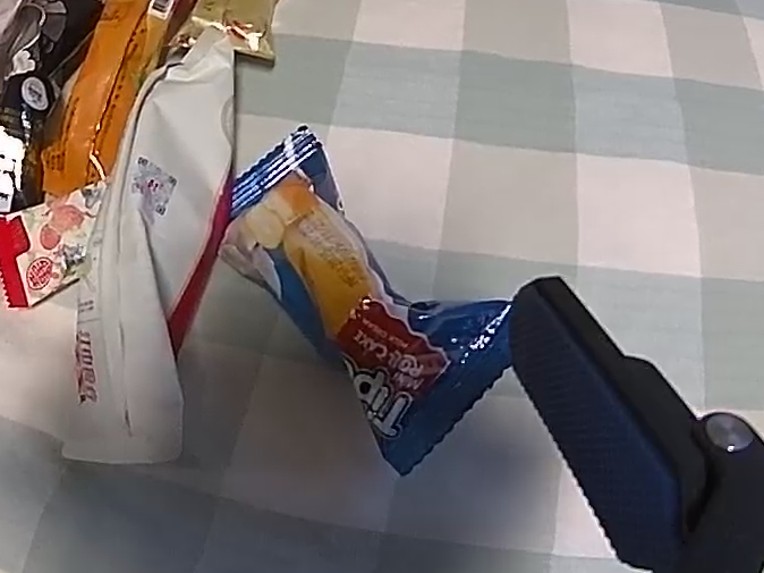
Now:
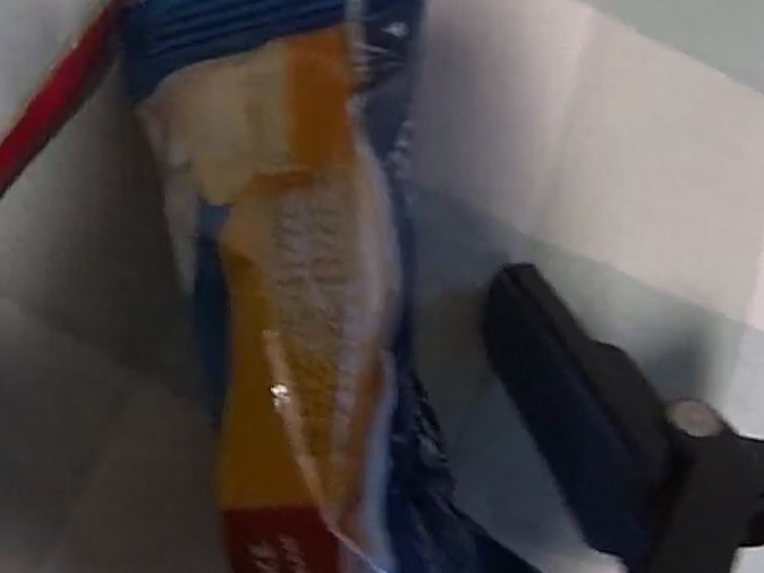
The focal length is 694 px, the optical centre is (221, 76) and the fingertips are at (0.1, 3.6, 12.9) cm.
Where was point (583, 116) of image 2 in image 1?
[454, 193]
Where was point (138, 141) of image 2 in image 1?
[236, 249]
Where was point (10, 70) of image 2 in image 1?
[200, 208]
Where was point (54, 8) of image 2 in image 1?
[207, 177]
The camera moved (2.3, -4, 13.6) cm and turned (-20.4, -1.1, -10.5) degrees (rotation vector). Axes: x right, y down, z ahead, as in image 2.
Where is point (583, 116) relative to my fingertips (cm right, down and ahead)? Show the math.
Match in image 1: (454, 193)
Lens distortion: too large to triangulate
Estimated depth ≈ 13.0 cm
Right of the camera ≈ 7.5 cm
Down from the camera ≈ 0.8 cm
Offset = (right, down, depth) - fingertips = (7.5, 0.8, 13.0) - (0.1, 3.6, 12.9) = (7.4, -2.8, 0.1) cm
Between the fingers? no
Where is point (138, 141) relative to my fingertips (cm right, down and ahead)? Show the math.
Match in image 1: (236, 249)
Lens distortion: small
With the camera's turn undone = (236, 249) rotated by (20.4, 1.1, 10.5) degrees = (240, 1)
Shift in y = 1 - 141 = -140 px
Pixels from centre = 1 - 76 = -75 px
Depth = (focal length * move down - pixels from centre * move ahead) / shift = (694 * (-4) - (-75) * 13.6) / (-140) = (-2776 - (-1020)) / (-140) = -1756 / (-140) = 12.5 cm
Right of the camera = (x - centre x) * depth / focal length = (138 - 221) * 12.5 / 694 = -1.5 cm
Down from the camera = (y - centre y) * depth / focal length = (141 - 76) * 12.5 / 694 = 1.2 cm
Offset = (right, down, depth) - fingertips = (-1.5, 1.2, 12.5) - (0.1, 3.6, 12.9) = (-1.6, -2.4, -0.4) cm
Between the fingers? no
